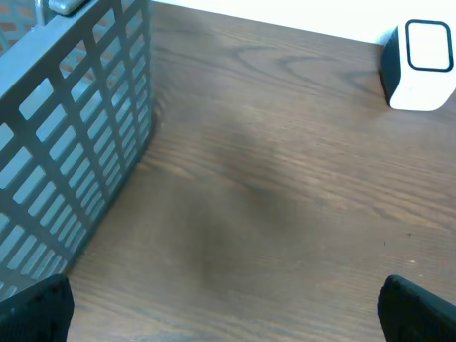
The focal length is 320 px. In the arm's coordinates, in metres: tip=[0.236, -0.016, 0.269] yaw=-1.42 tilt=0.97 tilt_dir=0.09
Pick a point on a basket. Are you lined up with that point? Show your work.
Basket: at (29, 150)
Where the gripper would land if it went straight down: (197, 340)
Gap right in the picture ≈ -0.111 m
Gap up in the picture ≈ 0.091 m
Picture right, in the arm's axes = (cos(yaw), sin(yaw)) = (cos(-1.42), sin(-1.42)) = (0.150, -0.989)
Picture up, in the arm's axes = (-sin(yaw), cos(yaw)) = (0.989, 0.150)
Move = gap right · picture right + gap up · picture up = -0.111 · (0.150, -0.989) + 0.091 · (0.989, 0.150) = (0.073, 0.123) m
Goal = tip + move = (0.236, -0.016) + (0.073, 0.123) = (0.309, 0.107) m
Distance to move = √(0.073² + 0.123²) = 0.143 m
Lined up (within 0.02 m)? 0.143 ≥ 0.02, so no
